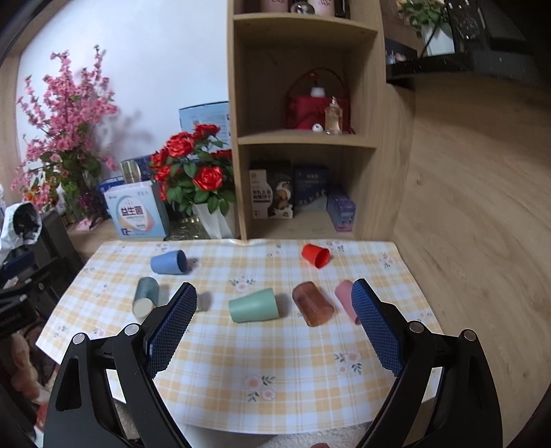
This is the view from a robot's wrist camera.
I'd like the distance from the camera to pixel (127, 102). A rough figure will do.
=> ~76 cm
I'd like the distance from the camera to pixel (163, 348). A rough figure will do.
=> ~7 cm
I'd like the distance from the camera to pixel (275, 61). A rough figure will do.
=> ~67 cm
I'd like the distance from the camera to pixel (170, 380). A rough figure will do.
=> ~33 cm
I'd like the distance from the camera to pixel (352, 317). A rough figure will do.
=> ~44 cm
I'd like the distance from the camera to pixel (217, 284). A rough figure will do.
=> ~58 cm
